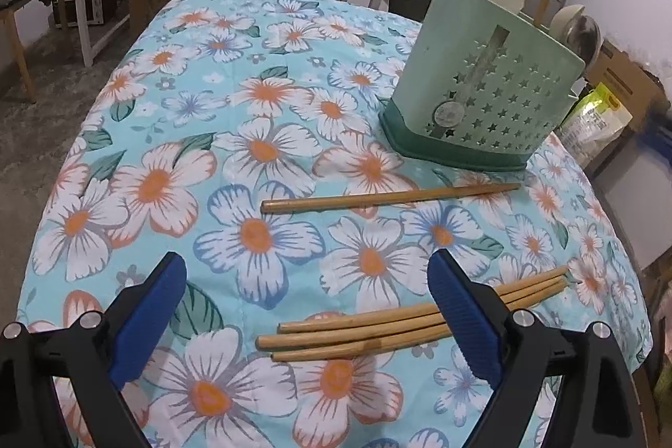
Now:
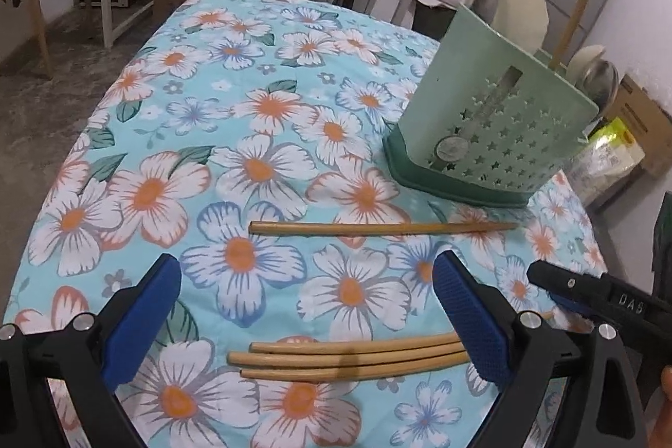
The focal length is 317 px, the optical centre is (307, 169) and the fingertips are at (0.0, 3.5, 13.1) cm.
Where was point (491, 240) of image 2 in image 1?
[498, 201]
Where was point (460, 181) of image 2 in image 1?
[460, 146]
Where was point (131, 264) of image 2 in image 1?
[142, 259]
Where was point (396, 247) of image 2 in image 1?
[409, 213]
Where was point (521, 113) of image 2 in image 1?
[511, 72]
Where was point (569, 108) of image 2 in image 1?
[557, 64]
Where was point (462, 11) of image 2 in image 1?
out of view
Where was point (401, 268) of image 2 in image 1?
[417, 233]
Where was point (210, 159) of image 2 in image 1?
[213, 145]
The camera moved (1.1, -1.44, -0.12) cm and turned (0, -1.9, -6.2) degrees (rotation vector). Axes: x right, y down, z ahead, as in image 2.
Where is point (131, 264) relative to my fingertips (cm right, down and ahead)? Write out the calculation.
In image 1: (142, 259)
Lens distortion: too large to triangulate
Depth by eye ≈ 14.3 cm
Right of the camera ≈ -9.3 cm
Down from the camera ≈ 5.0 cm
Offset = (right, down, depth) - fingertips = (-9.3, 5.0, 14.3) - (0.0, 3.5, 13.1) = (-9.3, 1.5, 1.2) cm
Between the fingers? no
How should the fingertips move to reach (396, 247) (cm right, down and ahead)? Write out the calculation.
In image 1: (409, 213)
Lens distortion: small
Without the rotation = (409, 213) rotated by (0, 1.9, 6.2) degrees = (415, 225)
Shift in y = 225 - 247 = -22 px
Pixels from centre = 225 - 169 = 56 px
Depth = (focal length × move down - pixels from centre × move ahead) / shift = (317 × (-1.44) - 56 × (-0.12)) / (-22) = (-456.48 - (-6.72)) / (-22) = -449.76 / (-22) = 20.4 cm
Right of the camera ≈ 6.0 cm
Down from the camera ≈ 5.3 cm
Offset = (right, down, depth) - fingertips = (6.0, 5.3, 20.4) - (0.0, 3.5, 13.1) = (6.0, 1.8, 7.3) cm
Between the fingers? no
